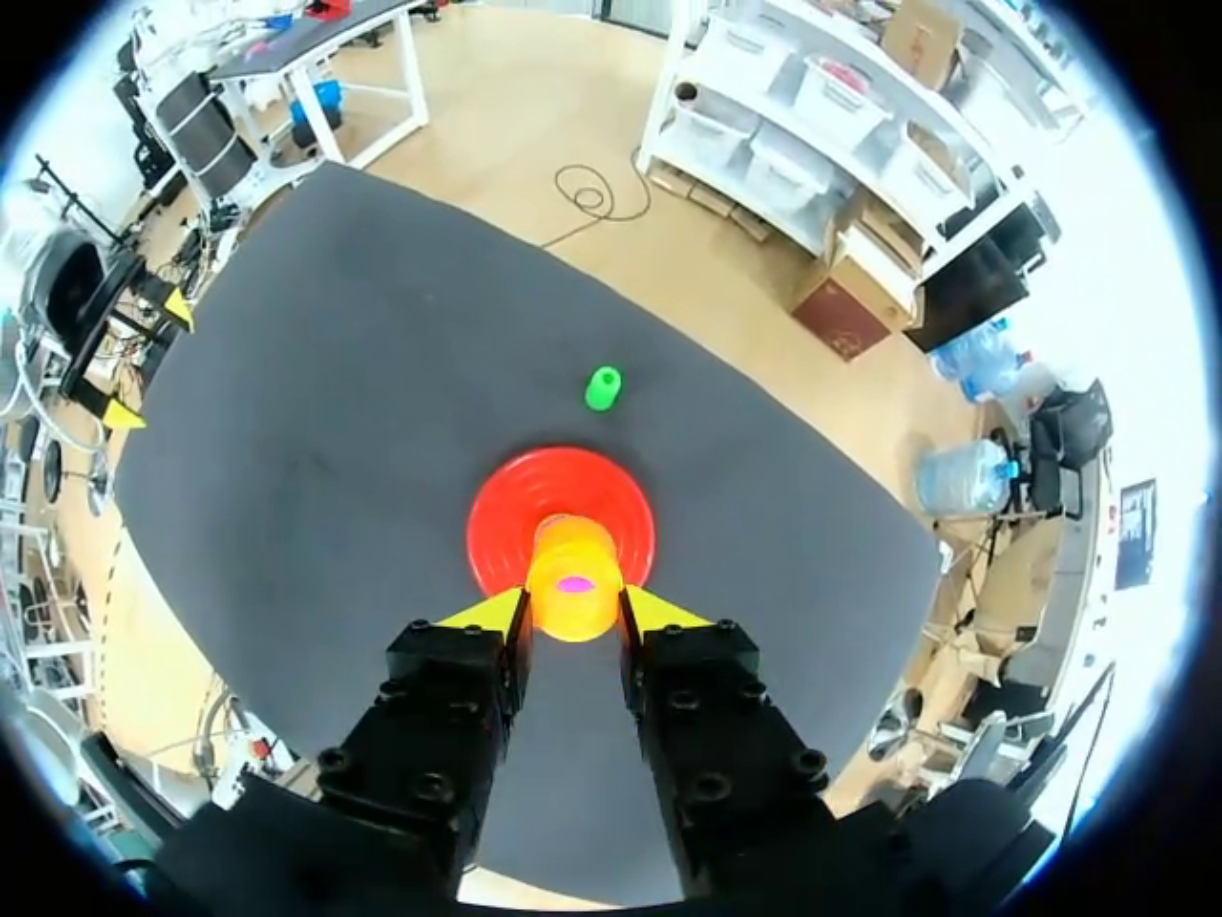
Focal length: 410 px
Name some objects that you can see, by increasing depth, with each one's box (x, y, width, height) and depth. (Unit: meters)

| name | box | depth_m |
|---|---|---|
| red plate | [466, 447, 189, 149] | 0.351 |
| green cylinder | [584, 365, 38, 48] | 0.353 |
| brown cardboard box | [836, 187, 90, 90] | 0.976 |
| clear plastic bin | [747, 126, 89, 86] | 1.042 |
| brown cardboard box | [792, 222, 132, 139] | 1.046 |
| clear plastic bin | [670, 107, 88, 61] | 1.130 |
| white storage shelf | [653, 130, 179, 126] | 1.239 |
| brown cardboard box | [729, 206, 44, 37] | 1.341 |
| brown cardboard box | [687, 181, 48, 37] | 1.351 |
| brown cardboard box | [649, 160, 46, 39] | 1.360 |

